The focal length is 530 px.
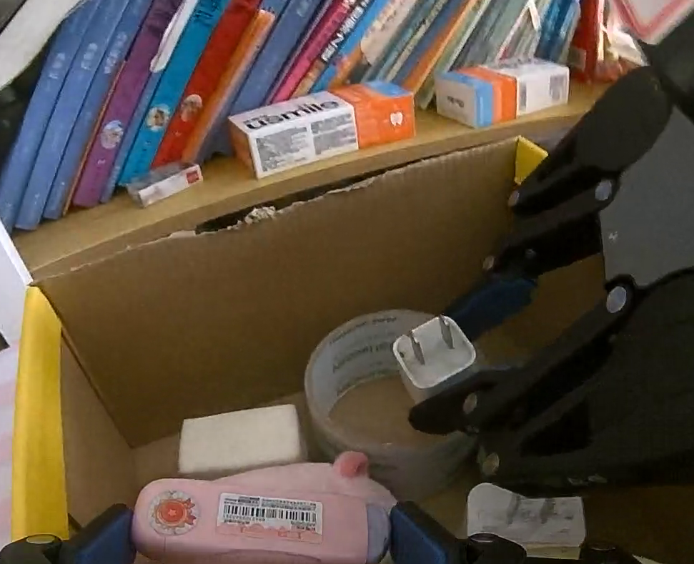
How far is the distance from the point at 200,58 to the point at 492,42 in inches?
11.31

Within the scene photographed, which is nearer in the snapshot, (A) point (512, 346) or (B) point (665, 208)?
(B) point (665, 208)

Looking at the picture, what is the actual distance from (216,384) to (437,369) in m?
0.12

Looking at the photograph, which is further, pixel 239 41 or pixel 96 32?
pixel 239 41

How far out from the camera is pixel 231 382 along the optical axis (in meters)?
0.26

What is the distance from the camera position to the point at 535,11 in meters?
0.49

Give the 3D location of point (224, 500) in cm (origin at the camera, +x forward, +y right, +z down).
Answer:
(13.1, -3.2, 5.8)

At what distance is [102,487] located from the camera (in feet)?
0.59

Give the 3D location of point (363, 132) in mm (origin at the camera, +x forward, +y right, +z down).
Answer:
(426, 16, -122)

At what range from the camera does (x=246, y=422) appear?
0.723ft

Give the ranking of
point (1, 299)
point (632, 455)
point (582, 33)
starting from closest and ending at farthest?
point (632, 455), point (1, 299), point (582, 33)

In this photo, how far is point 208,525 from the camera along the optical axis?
0.12 m

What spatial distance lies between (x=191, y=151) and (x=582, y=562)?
0.41 metres

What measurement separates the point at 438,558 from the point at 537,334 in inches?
7.91

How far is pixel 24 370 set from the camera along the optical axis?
0.499 feet

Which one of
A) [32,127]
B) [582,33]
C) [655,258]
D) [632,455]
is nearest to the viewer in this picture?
[632,455]

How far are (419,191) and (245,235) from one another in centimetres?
8.1

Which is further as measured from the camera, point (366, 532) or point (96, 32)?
point (96, 32)

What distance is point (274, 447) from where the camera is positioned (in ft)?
0.69

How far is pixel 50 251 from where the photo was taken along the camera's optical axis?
14.40 inches

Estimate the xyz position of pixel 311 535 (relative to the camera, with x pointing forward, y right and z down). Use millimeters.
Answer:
(128, -8, 66)

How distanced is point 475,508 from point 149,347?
0.15 meters

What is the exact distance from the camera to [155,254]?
0.679 feet
